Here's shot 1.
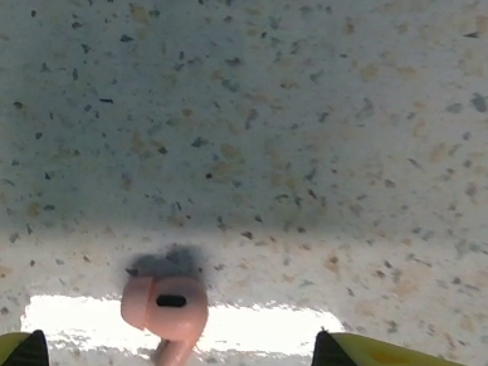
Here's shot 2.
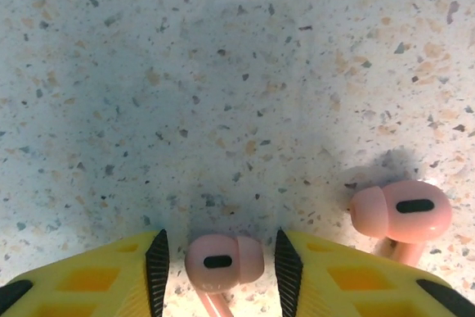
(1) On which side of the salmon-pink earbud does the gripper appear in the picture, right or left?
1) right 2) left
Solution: 2)
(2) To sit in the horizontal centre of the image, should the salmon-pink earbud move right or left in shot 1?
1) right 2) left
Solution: 1)
